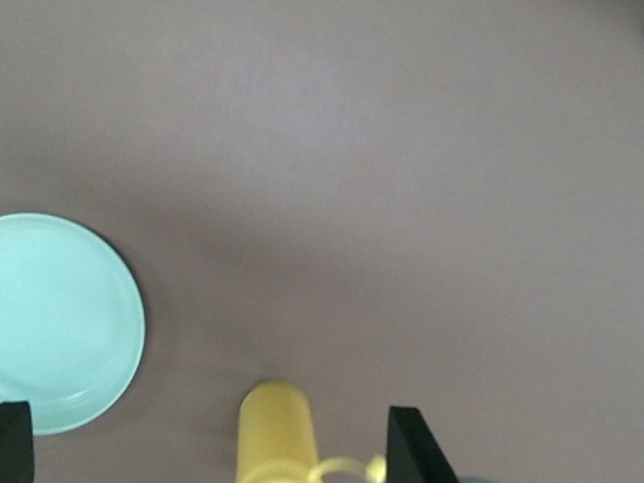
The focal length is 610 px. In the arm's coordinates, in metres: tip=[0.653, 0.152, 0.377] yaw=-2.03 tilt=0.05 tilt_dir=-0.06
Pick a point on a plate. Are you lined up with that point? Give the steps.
Plate: pixel (30, 314)
Going straight down, the gripper lands at: (248, 239)
Gap right in the picture ≈ -0.199 m
Gap up in the picture ≈ -0.066 m
Picture right, in the arm's axes = (cos(yaw), sin(yaw)) = (cos(-2.03), sin(-2.03)) = (-0.443, -0.896)
Picture up, in the arm's axes = (-sin(yaw), cos(yaw)) = (0.896, -0.443)
Move = gap right × picture right + gap up × picture up = -0.199 × (-0.443, -0.896) + (-0.066) × (0.896, -0.443) = (0.029, 0.208) m
New position = tip + move = (0.653, 0.152) + (0.029, 0.208) = (0.682, 0.360) m
Distance to move = √(0.029² + 0.208²) = 0.210 m
Lined up (within 0.02 m)? 0.210 ≥ 0.02, so no
